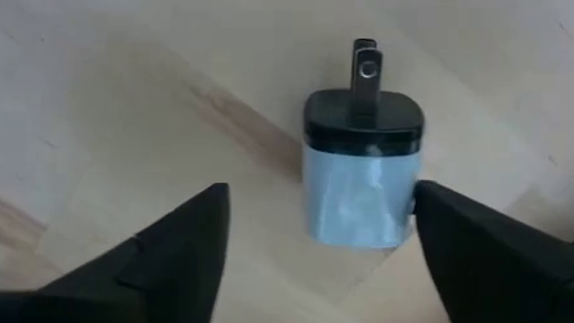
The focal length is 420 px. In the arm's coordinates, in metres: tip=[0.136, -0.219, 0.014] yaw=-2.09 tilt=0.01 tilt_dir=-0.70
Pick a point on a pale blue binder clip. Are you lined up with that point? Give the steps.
Pale blue binder clip: at (361, 173)
Going straight down, the gripper lands at: (333, 207)
Gap right in the picture ≈ 0.007 m
Gap up in the picture ≈ 0.011 m
Picture right, in the arm's axes = (cos(yaw), sin(yaw)) = (cos(-2.09), sin(-2.09)) = (-0.496, -0.868)
Picture up, in the arm's axes = (-sin(yaw), cos(yaw)) = (0.868, -0.496)
Move = gap right * picture right + gap up * picture up = 0.007 * (-0.496, -0.868) + 0.011 * (0.868, -0.496) = (0.006, -0.012) m
Target = tip + move = (0.136, -0.219) + (0.006, -0.012) = (0.142, -0.231) m
Distance to move = sqrt(0.006^2 + (-0.012)^2) = 0.013 m
Lined up (within 0.02 m)? 0.013 < 0.02, so yes
